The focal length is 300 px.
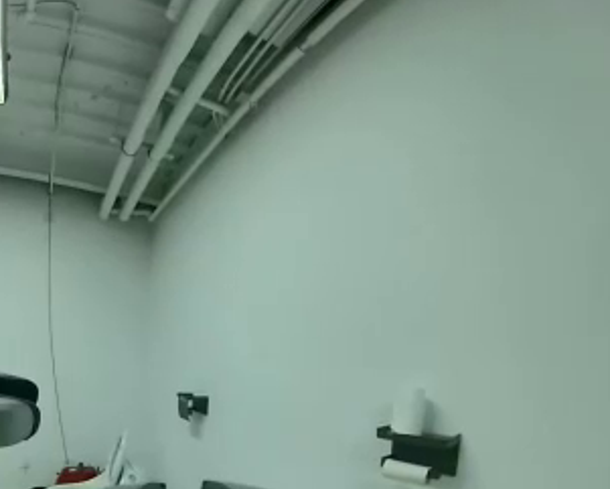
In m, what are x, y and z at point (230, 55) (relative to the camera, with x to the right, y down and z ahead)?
(-0.282, -0.897, 1.394)

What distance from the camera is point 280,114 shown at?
143.9cm

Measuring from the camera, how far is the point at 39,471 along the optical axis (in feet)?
3.809

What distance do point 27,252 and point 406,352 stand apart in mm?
2508

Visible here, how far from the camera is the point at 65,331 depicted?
1701mm

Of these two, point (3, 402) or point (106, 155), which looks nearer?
point (3, 402)

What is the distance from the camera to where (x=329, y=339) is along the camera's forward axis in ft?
3.065

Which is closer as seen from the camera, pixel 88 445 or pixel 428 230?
pixel 428 230

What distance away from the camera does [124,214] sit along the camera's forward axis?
225.8 centimetres

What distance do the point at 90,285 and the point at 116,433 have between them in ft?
3.992

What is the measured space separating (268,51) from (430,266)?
119.1 cm

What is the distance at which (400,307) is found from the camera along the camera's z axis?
0.814 metres

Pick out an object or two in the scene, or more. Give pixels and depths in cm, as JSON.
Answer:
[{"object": "holder", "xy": [420, 455], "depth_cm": 57.9}]

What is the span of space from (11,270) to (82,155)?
107.2 centimetres

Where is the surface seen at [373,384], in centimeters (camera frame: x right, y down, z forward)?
(19.9, 35.1, 78.7)

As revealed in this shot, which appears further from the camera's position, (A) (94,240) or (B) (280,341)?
(A) (94,240)

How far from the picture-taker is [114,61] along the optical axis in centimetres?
147.8

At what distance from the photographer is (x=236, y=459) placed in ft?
3.367
